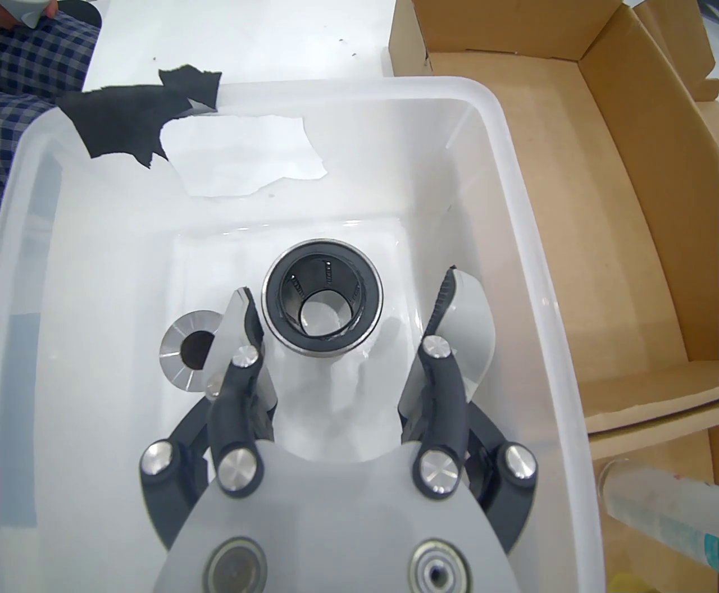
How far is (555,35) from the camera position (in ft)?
0.741

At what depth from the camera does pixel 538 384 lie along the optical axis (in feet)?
0.284

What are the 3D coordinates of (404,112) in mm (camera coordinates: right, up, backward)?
(25, 76, -116)

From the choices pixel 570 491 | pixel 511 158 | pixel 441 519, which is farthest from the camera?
pixel 511 158

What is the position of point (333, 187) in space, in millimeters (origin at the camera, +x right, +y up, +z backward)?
(-9, 59, -163)

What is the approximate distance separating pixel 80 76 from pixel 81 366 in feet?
1.400

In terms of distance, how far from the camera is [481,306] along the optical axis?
95mm

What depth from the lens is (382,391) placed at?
0.170 meters

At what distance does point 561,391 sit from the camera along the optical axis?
3.17 inches

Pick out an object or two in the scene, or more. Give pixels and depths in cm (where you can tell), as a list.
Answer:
- torn black scrap (130,119): 10.6 cm
- bearing sleeve (325,299): 18.3 cm
- clear plastic bin (506,185)
- steel washer (188,349): 12.6 cm
- white paper scrap (241,156): 13.1 cm

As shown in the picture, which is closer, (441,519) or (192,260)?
(441,519)

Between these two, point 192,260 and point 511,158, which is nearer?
point 511,158

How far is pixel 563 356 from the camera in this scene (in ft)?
0.270

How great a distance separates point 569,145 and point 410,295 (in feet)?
0.670

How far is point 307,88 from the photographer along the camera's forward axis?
4.16 inches

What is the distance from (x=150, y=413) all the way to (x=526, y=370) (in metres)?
0.201

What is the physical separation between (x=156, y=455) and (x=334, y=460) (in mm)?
119

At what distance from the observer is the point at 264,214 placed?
0.600 ft
